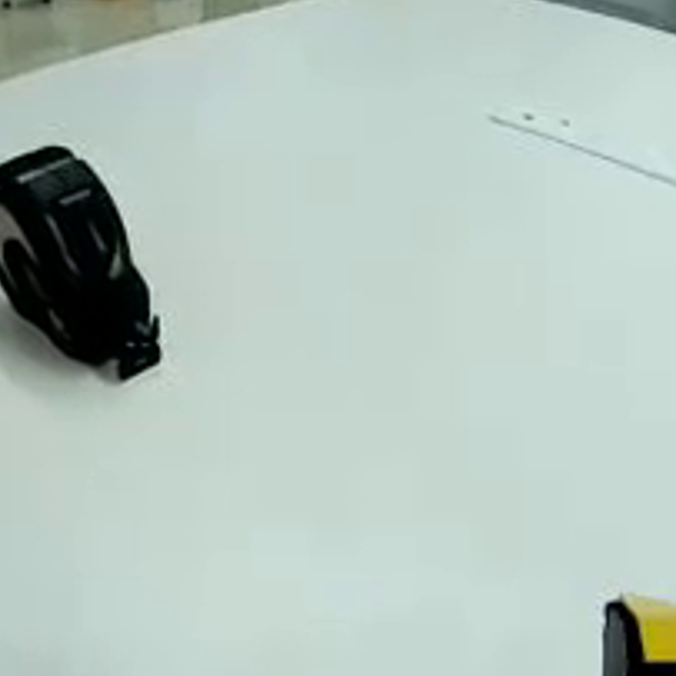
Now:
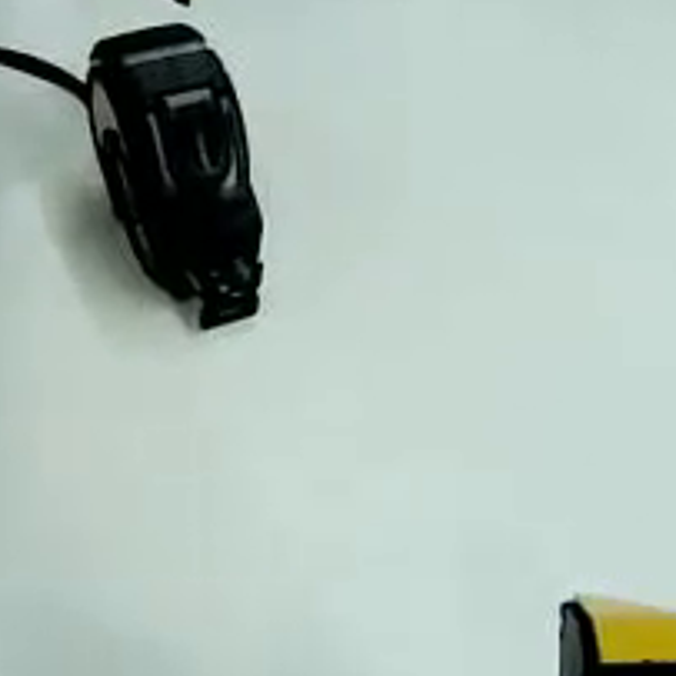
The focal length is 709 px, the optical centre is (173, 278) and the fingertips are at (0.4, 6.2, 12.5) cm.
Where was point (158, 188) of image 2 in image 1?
[63, 275]
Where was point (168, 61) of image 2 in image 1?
[52, 174]
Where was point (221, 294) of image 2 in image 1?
[130, 349]
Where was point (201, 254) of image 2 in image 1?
[108, 323]
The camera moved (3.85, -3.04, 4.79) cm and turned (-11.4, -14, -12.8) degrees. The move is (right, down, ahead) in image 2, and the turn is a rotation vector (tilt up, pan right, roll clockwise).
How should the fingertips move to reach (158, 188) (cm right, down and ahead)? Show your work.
In image 1: (63, 275)
Lens distortion: small
With the camera's turn undone = (63, 275) rotated by (11.4, 14, 12.8) degrees = (255, 128)
Parallax in x = 255 - 158 = 97 px
Pixels from centre = 255 - 173 = 82 px
Depth = (focal length * move right - pixels from centre * move ahead) / parallax = (709 * 3.85 - 82 * 4.79) / 97 = (2729.65 - 392.78) / 97 = 2336.87 / 97 = 24.1 cm
Right of the camera = (x - centre x) * depth / focal length = (158 - 173) * 24.1 / 709 = -0.5 cm
Down from the camera = (y - centre y) * depth / focal length = (188 - 278) * 24.1 / 709 = -3.1 cm
Offset = (right, down, depth) - fingertips = (-0.5, -3.1, 24.1) - (0.4, 6.2, 12.5) = (-0.9, -9.3, 11.6) cm
If I closed now, would that point be between the fingertips? no
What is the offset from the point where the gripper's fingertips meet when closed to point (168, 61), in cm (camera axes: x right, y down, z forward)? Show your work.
In image 1: (52, 174)
Lens distortion: small
With the camera's turn undone = (52, 174) rotated by (11.4, 14, 12.8) degrees = (267, 19)
Parallax in x = 267 - 168 = 99 px
Pixels from centre = 267 - 173 = 94 px
Depth = (focal length * move right - pixels from centre * move ahead) / parallax = (709 * 3.85 - 94 * 4.79) / 99 = (2729.65 - 450.26) / 99 = 2279.39 / 99 = 23.0 cm
Right of the camera ~ -0.2 cm
Down from the camera ~ -7.3 cm
Offset = (right, down, depth) - fingertips = (-0.2, -7.3, 23.0) - (0.4, 6.2, 12.5) = (-0.6, -13.5, 10.5) cm
If I closed now, would that point be between the fingertips? no
